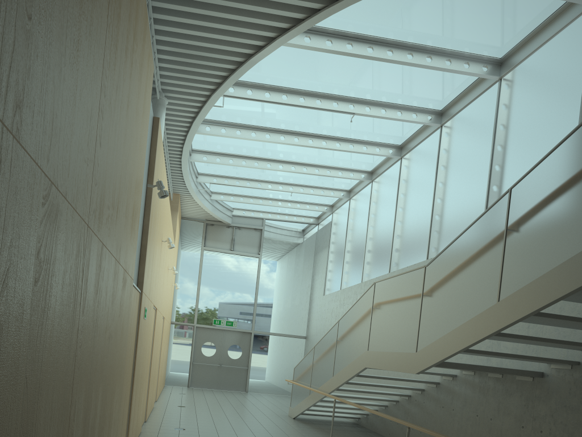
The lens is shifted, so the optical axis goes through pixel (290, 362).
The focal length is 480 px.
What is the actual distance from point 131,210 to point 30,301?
2593mm

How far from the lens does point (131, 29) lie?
10.6 ft

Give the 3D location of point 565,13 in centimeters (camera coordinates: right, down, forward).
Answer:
(338, -430, 594)

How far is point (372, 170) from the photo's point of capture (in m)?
12.0

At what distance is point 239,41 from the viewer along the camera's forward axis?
6033mm

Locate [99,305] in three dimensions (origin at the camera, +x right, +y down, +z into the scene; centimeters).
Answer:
(-122, -37, 309)

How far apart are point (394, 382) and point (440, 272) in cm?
468

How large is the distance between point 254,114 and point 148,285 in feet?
15.8

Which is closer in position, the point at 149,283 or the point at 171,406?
the point at 149,283

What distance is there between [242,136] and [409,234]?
391 cm

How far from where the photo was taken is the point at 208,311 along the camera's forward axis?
16.5 meters

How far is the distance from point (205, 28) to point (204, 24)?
0.53ft

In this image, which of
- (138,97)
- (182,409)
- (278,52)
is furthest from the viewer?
(182,409)

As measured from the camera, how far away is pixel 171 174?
11.5 metres

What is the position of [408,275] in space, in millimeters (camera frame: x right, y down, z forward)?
(1454, -1090, 5980)

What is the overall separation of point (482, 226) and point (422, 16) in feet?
11.7

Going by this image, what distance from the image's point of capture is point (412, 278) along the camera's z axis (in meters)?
5.85

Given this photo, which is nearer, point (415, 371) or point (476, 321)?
point (476, 321)

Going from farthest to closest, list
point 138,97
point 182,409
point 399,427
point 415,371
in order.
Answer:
point 182,409, point 399,427, point 415,371, point 138,97

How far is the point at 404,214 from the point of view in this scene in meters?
10.1

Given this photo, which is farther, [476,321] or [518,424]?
[518,424]

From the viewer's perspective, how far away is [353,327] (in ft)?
25.5

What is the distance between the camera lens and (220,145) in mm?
10837
